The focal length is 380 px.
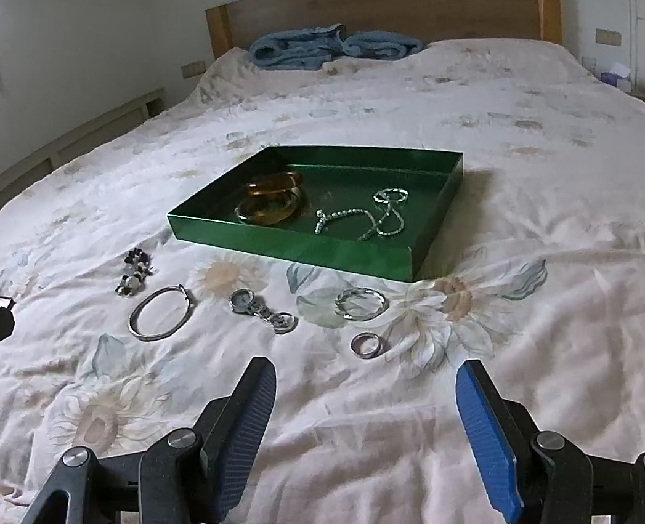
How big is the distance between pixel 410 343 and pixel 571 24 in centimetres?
209.7

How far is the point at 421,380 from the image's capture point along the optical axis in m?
0.220

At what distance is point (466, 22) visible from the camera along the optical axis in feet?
4.799

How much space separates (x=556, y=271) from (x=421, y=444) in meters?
0.180

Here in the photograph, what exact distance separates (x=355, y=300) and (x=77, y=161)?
103.2 centimetres

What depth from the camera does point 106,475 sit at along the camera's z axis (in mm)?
67

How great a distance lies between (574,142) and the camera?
1.603ft

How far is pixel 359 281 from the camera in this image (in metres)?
0.315

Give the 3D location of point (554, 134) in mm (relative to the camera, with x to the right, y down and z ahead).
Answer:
(383, -218, 526)

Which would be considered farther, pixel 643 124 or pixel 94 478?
pixel 643 124

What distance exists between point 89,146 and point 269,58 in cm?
98.5

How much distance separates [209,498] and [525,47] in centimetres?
175.8

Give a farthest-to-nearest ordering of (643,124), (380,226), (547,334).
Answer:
(643,124) > (380,226) > (547,334)

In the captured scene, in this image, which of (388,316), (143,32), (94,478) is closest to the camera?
(94,478)

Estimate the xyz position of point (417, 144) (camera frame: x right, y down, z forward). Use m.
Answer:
(0.144, -0.183, 0.558)

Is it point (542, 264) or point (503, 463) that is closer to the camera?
point (503, 463)

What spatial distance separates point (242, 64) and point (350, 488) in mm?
1749

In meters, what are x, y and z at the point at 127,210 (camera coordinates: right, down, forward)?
(-0.322, -0.084, 0.564)

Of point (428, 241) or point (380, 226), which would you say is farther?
point (380, 226)

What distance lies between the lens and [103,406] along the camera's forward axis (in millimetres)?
243

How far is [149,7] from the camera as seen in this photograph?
176.4 centimetres

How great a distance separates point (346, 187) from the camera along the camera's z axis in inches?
18.51

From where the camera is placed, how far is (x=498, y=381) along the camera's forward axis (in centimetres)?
20.4
